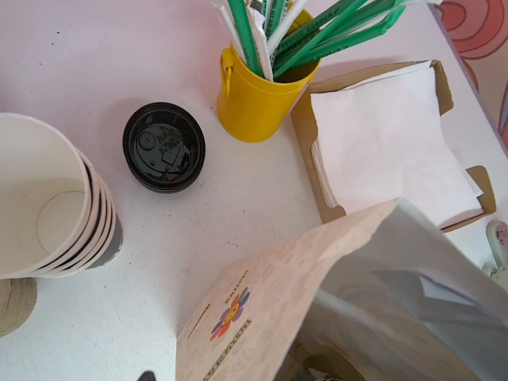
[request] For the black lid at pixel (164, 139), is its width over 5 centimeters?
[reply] Yes.
